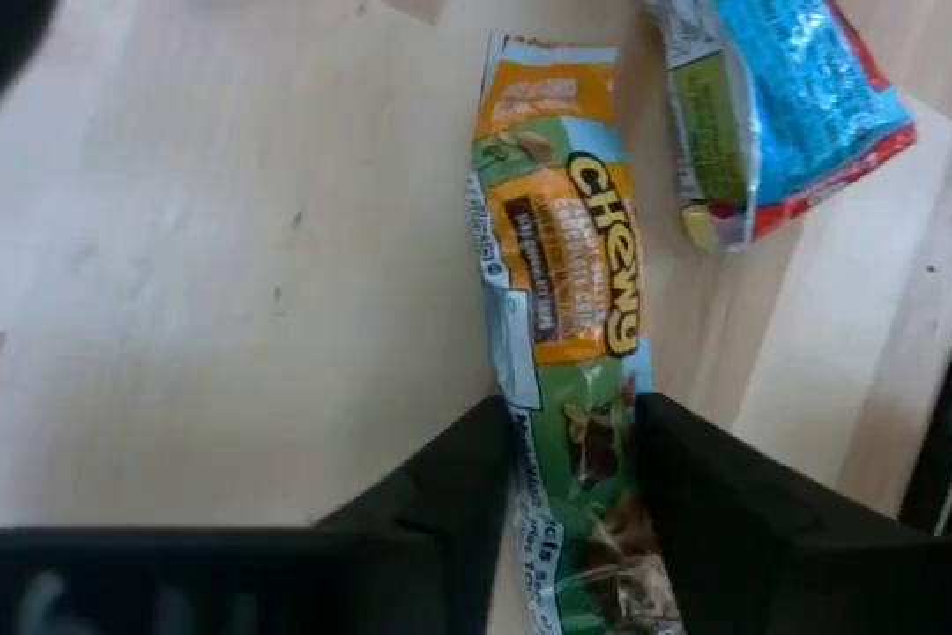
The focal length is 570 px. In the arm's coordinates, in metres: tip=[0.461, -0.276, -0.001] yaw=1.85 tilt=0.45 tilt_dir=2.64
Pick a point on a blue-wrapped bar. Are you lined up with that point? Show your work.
Blue-wrapped bar: at (778, 97)
Spot straight below the gripper: (579, 423)
Error right in the picture ~ 0.021 m
Error up in the picture ~ 0.055 m
Picture right, in the arm's axes = (cos(yaw), sin(yaw)) = (cos(1.85), sin(1.85)) = (-0.276, 0.961)
Picture up, in the arm's axes = (-sin(yaw), cos(yaw)) = (-0.961, -0.276)
Move = error right * picture right + error up * picture up = 0.021 * (-0.276, 0.961) + 0.055 * (-0.961, -0.276) = (-0.059, 0.005) m
Goal = tip + move = (0.461, -0.276) + (-0.059, 0.005) = (0.402, -0.271) m
Length of the move = sqrt((-0.059)**2 + 0.005**2) = 0.059 m
Lined up (within 0.02 m)? 0.059 >= 0.02, so no
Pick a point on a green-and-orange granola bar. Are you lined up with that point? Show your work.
Green-and-orange granola bar: at (565, 336)
Spot straight below the gripper: (579, 423)
Error right in the picture ~ -0.012 m
Error up in the picture ~ 0.018 m
Picture right, in the arm's axes = (cos(yaw), sin(yaw)) = (cos(1.85), sin(1.85)) = (-0.276, 0.961)
Picture up, in the arm's axes = (-sin(yaw), cos(yaw)) = (-0.961, -0.276)
Move = error right * picture right + error up * picture up = -0.012 * (-0.276, 0.961) + 0.018 * (-0.961, -0.276) = (-0.014, -0.017) m
Goal = tip + move = (0.461, -0.276) + (-0.014, -0.017) = (0.447, -0.293) m
Length of the move = sqrt((-0.014)**2 + (-0.017)**2) = 0.022 m
Lined up (within 0.02 m)? 0.022 >= 0.02, so no
